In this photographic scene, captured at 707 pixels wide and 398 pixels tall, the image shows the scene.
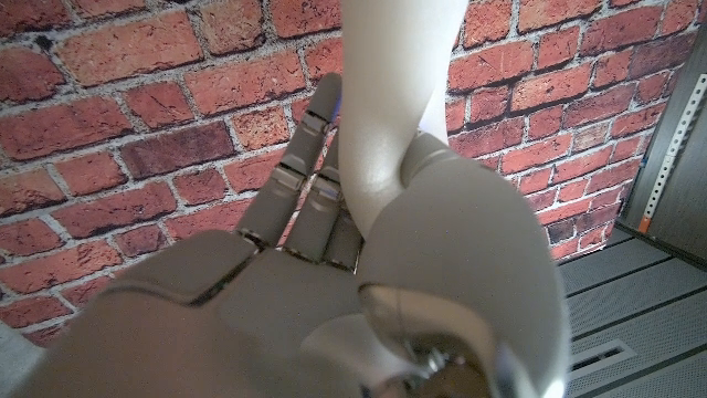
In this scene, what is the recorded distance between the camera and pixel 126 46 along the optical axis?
35.0 centimetres

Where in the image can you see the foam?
[388,100]

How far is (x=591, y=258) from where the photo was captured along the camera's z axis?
0.80m

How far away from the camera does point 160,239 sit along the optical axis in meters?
0.48

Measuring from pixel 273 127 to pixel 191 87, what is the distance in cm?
12.9

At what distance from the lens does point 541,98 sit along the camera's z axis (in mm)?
526

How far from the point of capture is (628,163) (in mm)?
673

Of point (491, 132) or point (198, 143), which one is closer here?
point (198, 143)

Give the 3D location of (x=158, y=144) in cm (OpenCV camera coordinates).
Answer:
(-33.5, -9.8, 41.1)

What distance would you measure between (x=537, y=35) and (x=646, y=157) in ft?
1.78

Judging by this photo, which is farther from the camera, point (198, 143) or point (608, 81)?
point (608, 81)

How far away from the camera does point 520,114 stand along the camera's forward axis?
1.744 feet

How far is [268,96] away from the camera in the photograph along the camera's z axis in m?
0.41

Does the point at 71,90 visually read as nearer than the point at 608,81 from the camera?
Yes

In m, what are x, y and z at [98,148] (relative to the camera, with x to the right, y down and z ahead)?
(-0.420, -0.088, 0.397)

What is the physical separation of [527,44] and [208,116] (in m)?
0.60

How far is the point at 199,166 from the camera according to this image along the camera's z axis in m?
0.44
